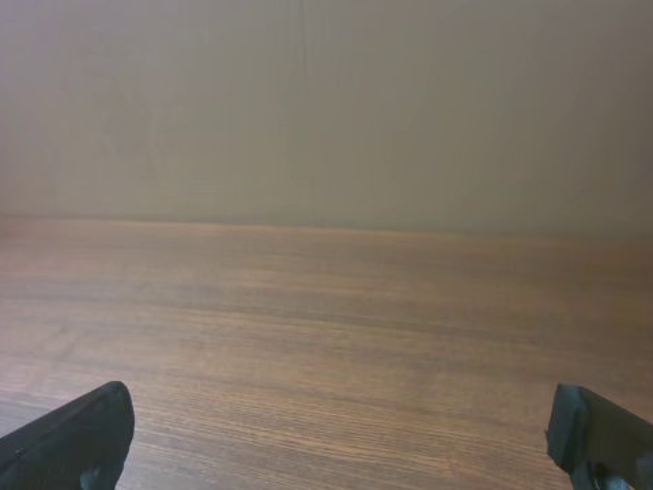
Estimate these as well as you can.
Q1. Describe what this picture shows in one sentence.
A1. Two dark gripper fingers reach in over an empty brown wood-grain surface with a plain pale wall behind it.

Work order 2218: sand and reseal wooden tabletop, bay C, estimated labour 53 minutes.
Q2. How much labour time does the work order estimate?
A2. 53 minutes

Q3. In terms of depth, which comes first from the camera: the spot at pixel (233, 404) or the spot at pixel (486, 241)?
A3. the spot at pixel (233, 404)

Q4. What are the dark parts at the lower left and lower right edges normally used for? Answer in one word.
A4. gripping

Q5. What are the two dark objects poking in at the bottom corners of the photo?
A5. gripper fingers

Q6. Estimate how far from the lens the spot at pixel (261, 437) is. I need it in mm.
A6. approximately 322 millimetres

